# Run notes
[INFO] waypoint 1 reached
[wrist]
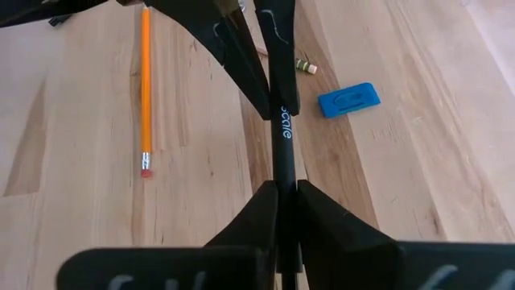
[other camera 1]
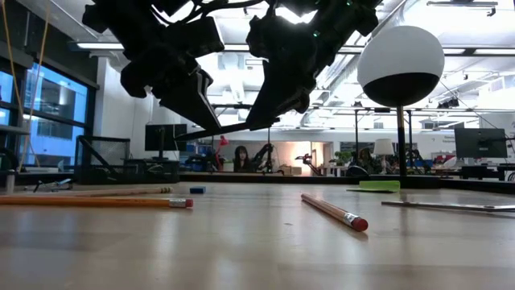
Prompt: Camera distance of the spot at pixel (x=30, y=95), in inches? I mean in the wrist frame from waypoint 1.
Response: 9.9 inches

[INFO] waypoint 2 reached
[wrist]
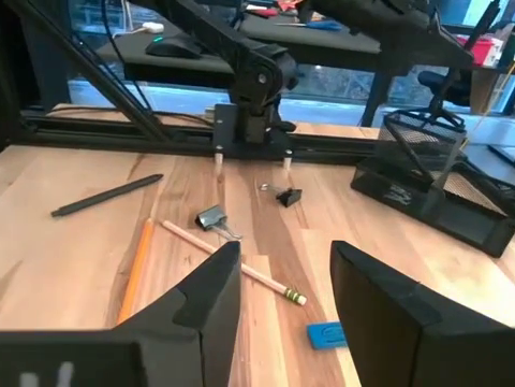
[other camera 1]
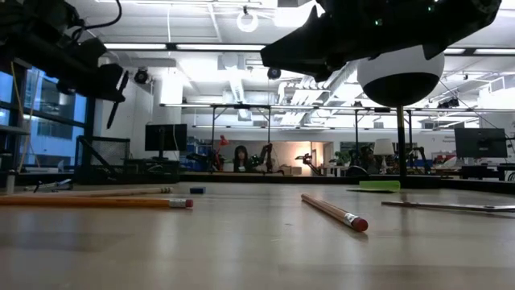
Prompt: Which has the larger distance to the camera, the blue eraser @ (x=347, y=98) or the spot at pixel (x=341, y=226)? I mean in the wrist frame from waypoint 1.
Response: the blue eraser @ (x=347, y=98)

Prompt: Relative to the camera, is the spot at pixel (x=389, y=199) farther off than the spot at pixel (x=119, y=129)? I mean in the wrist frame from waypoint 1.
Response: no

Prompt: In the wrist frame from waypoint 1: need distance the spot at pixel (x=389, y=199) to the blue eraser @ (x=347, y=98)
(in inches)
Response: 3.3 inches

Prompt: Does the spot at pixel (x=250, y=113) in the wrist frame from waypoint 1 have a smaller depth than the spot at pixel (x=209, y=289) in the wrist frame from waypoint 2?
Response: no

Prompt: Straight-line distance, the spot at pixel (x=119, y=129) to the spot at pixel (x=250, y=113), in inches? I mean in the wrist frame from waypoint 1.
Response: 4.7 inches

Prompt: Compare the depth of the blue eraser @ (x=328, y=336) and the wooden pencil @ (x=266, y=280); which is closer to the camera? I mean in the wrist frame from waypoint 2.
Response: the blue eraser

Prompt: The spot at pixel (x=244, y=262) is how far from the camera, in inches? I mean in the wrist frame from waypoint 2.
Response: 14.0 inches

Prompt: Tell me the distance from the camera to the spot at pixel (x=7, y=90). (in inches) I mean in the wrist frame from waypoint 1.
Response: 10.1 inches

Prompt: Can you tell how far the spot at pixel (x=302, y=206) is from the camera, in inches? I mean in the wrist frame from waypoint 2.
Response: 17.9 inches

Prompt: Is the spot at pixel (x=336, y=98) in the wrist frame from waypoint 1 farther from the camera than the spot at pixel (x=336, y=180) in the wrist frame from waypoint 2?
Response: no

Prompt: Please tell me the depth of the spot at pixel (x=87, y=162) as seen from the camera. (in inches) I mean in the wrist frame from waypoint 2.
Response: 19.0 inches

